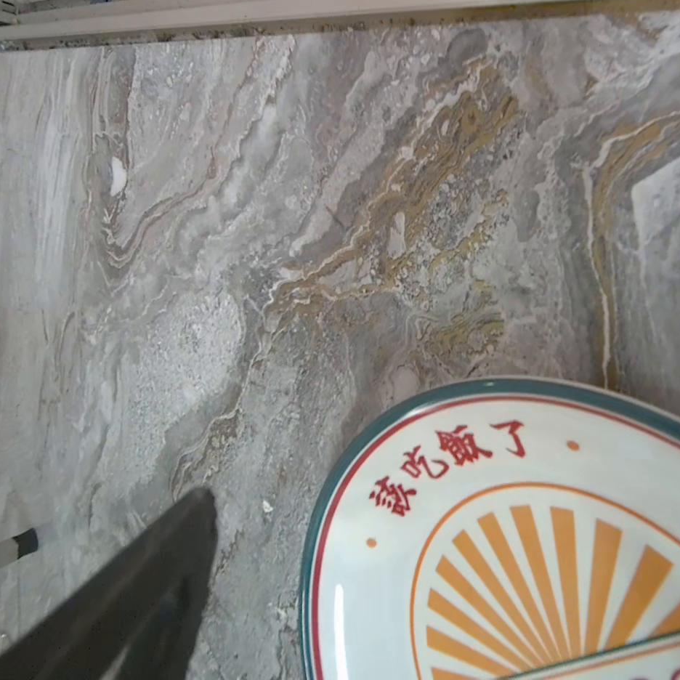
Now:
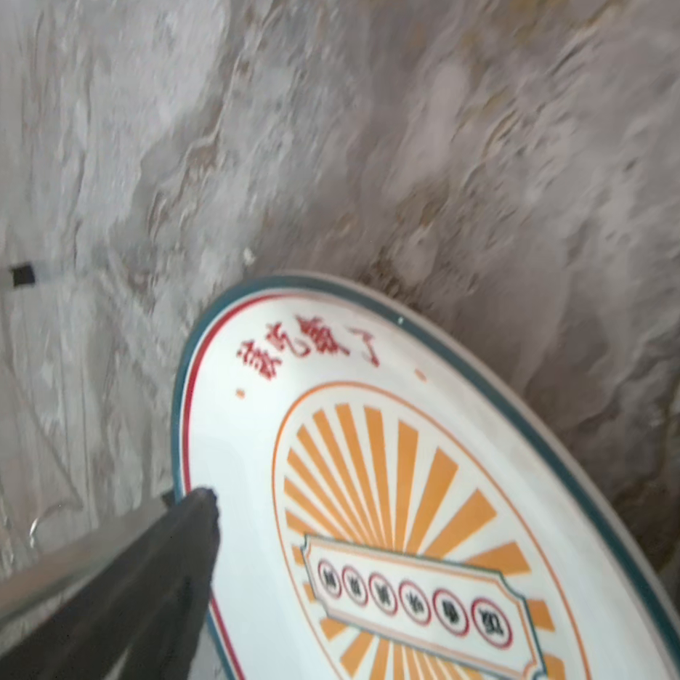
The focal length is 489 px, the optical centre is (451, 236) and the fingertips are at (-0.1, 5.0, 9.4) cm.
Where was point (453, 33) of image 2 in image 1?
[404, 352]
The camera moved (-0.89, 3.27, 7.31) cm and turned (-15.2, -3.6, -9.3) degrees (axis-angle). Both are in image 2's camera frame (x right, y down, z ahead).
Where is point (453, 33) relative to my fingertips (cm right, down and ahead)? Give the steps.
Match in image 1: (404, 352)
Lens distortion: small, but non-square pixels can throw off triangulation
Depth by eye ≈ 11.1 cm
Right of the camera ≈ 0.1 cm
Down from the camera ≈ -4.3 cm
From the fingertips = (right, down, depth) - fingertips = (0.1, -4.3, 11.1) - (-0.1, 5.0, 9.4) = (0.2, -9.3, 1.7) cm
Would closing now pinch that exact spot? no
